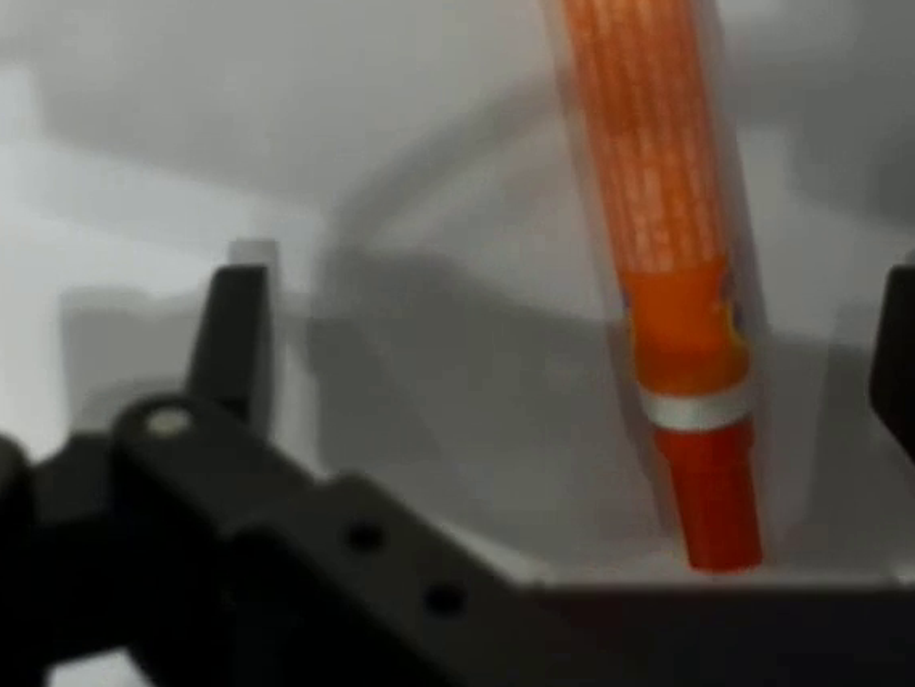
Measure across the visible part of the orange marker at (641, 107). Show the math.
Real size: about 1.8 cm
Edges: (578, 120), (711, 95)
Size in the image = sqrt((711 - 578)^2 + (120 - 95)^2) = 135 px
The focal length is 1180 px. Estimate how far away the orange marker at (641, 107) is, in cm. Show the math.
Distance from the camera = focal length * real size / size in the image = 1180 * 1.8 / 135 = 15.7 cm
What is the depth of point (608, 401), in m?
0.189
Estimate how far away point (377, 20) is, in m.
0.169
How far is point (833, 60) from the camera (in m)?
0.170
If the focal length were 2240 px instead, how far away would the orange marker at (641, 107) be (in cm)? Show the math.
Distance from the camera = focal length * real size / size in the image = 2240 * 1.8 / 135 = 29.9 cm
